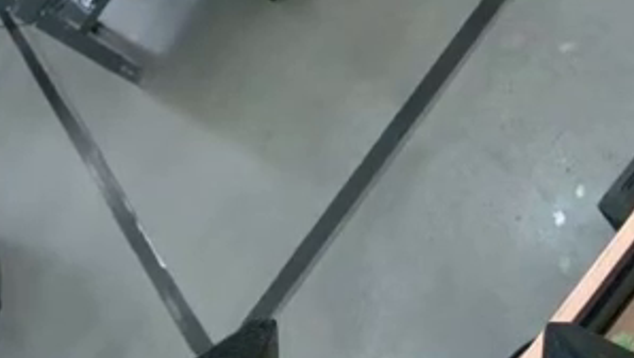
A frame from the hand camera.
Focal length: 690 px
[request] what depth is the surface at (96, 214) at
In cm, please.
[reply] 276.3 centimeters
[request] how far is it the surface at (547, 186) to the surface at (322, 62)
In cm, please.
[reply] 93.9 centimeters
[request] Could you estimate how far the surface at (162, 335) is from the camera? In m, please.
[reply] 2.214 meters
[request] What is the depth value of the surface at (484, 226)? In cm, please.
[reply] 158.7 centimeters
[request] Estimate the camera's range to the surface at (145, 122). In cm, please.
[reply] 279.4 centimeters
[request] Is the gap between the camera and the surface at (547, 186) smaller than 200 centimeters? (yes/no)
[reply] yes
